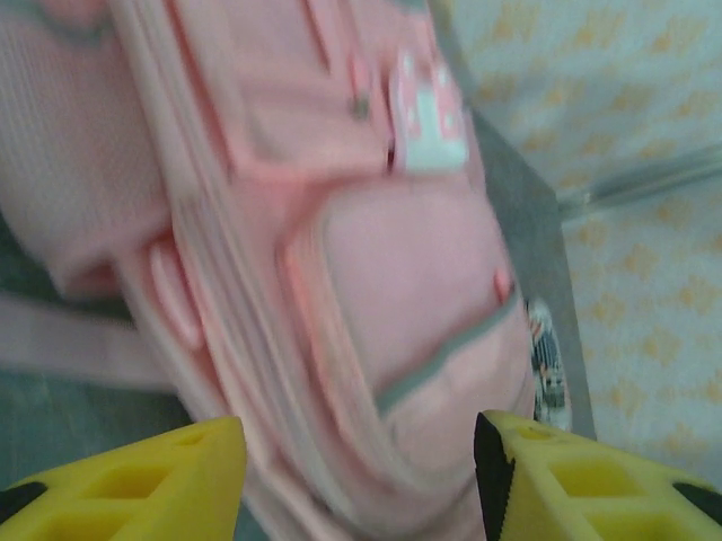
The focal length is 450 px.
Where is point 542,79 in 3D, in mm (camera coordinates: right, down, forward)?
(236, -244, 558)

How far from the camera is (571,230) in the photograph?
0.827 meters

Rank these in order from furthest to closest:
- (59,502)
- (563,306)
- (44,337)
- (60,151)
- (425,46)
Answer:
1. (563,306)
2. (425,46)
3. (44,337)
4. (60,151)
5. (59,502)

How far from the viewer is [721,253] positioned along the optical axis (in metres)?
0.656

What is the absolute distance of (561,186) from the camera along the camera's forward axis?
2.584 ft

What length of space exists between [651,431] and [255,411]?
708 millimetres

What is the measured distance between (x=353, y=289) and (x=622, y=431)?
68.3 cm

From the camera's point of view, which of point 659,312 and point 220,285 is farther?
point 659,312

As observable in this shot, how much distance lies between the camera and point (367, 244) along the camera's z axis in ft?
0.700

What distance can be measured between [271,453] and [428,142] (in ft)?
0.712

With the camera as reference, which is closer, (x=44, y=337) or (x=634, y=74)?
(x=44, y=337)

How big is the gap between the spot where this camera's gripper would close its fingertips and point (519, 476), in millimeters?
36

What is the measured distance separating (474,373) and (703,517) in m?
0.202

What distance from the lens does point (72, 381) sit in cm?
18.3

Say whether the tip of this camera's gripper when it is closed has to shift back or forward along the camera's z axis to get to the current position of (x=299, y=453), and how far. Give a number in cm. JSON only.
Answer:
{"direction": "forward", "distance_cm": 7.9}

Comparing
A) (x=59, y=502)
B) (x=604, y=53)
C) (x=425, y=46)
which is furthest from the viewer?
(x=604, y=53)

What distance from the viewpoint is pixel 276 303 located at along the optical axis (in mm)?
175

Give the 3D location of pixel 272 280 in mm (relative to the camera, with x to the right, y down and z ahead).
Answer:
(-33, 3, 177)

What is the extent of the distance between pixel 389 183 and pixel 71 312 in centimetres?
16.6

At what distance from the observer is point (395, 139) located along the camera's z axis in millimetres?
265

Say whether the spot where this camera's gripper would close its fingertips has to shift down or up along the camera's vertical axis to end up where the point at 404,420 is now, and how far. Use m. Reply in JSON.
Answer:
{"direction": "down", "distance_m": 0.031}

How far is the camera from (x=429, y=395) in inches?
8.43

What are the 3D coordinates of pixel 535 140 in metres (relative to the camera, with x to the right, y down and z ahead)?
(0.272, -0.199, 0.667)

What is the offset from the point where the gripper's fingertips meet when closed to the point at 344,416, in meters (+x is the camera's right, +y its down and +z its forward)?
(-0.006, 0.024, 0.086)

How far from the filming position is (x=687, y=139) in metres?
0.658

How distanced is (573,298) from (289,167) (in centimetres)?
73.5

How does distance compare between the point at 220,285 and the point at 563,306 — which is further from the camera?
the point at 563,306
